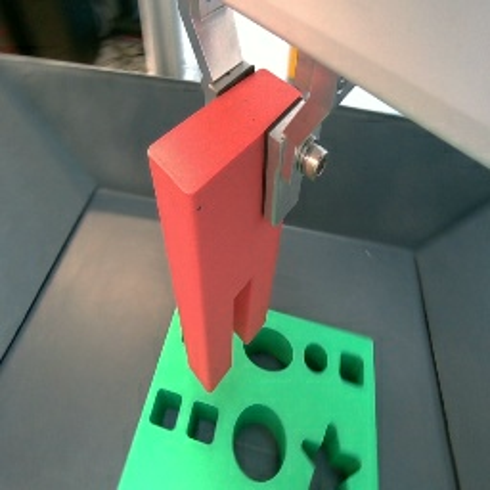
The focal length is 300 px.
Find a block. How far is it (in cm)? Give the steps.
Pixel: (316, 393)
Edges: (146, 400), (374, 400)
Size in pixels = 374 − 146 = 228 px
Actual size ≈ 23.5 cm
Distance = focal length × actual size ÷ size in pixels = 300 × 23.5 ÷ 228 = 30.9 cm
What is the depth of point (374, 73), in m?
0.070
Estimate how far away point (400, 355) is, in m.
0.386
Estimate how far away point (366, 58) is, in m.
0.069
